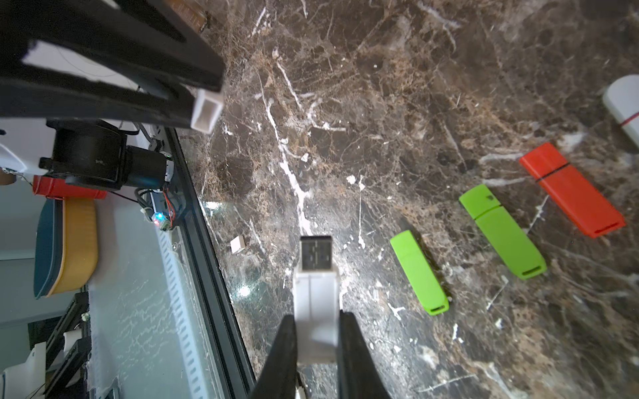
How much more depth does the surface at (x=90, y=251) have than the surface at (x=575, y=208)? Give it in m.

Approximately 0.429 meters

Out of the surface at (x=364, y=87) and the surface at (x=461, y=371), which is closer in?

The surface at (x=461, y=371)

Please identify which of the surface at (x=365, y=133) and the surface at (x=63, y=45) is nearest the camera.

The surface at (x=63, y=45)

